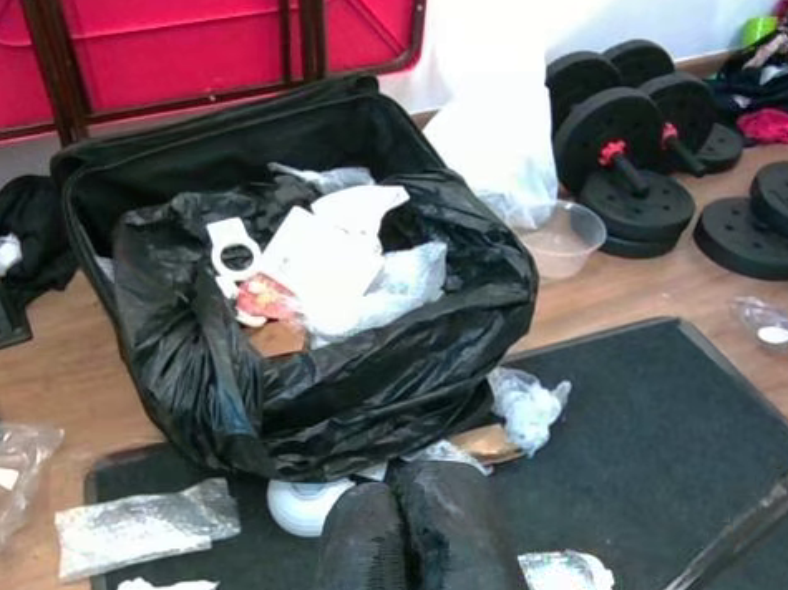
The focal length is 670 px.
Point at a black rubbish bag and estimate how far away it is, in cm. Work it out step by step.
Location: (334, 410)
Edge pixels: (117, 334), (511, 233)
Apparent size = sqrt((511 - 117)**2 + (334 - 233)**2) = 407 px
Real size ~ 49.6 cm
Distance from the camera = focal length * real size / apparent size = 670 * 49.6 / 407 = 81.7 cm
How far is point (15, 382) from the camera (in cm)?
97.6
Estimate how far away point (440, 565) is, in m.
0.072
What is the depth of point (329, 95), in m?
0.922
